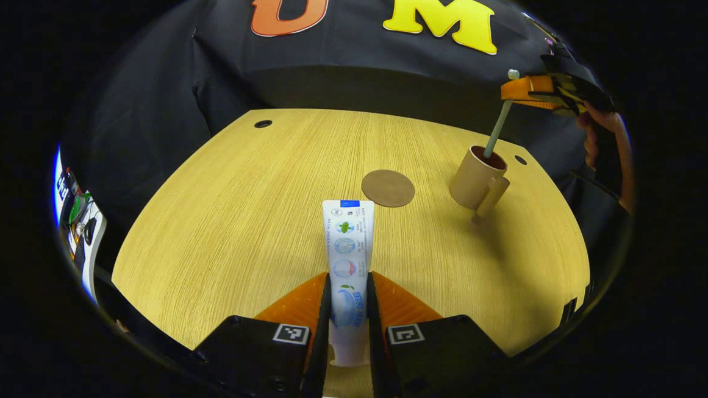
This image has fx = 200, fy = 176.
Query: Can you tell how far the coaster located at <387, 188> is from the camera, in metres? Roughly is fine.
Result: 0.31 m
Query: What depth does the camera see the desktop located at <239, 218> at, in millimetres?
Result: 249 mm
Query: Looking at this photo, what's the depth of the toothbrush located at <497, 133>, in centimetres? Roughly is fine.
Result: 21 cm
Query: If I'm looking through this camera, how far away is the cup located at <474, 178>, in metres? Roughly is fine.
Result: 0.26 m
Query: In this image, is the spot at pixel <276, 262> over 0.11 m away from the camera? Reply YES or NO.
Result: YES
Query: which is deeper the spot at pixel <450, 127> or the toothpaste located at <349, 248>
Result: The spot at pixel <450, 127>
